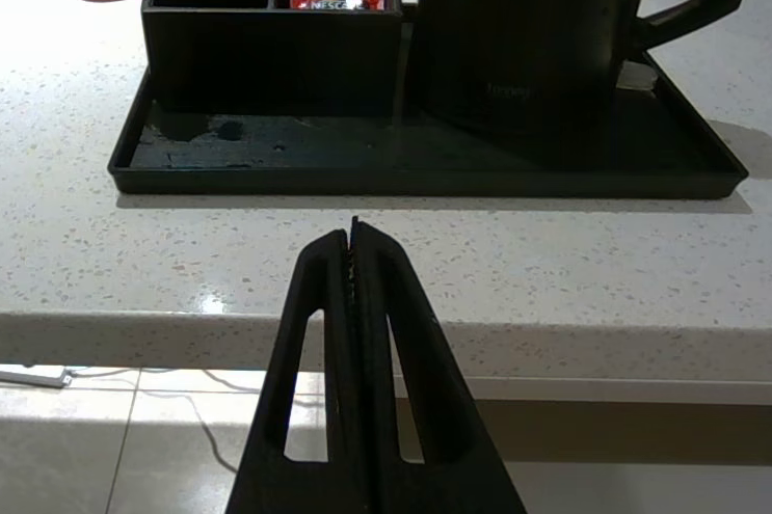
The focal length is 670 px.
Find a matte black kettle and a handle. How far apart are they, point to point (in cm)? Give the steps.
Matte black kettle: pixel (530, 30), depth ≈ 37.7 cm
Handle: pixel (692, 15), depth ≈ 39.3 cm
Offset across the image ≈ 10.3 cm
Depth offset = 39.3 - 37.7 = 1.6 cm
Distance = √(offset across the image² + depth offset²) = √(10.3² + 1.6²) = 10.4 cm
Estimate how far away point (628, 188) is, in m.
0.370
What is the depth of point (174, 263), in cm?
33.4
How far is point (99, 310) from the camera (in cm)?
30.8
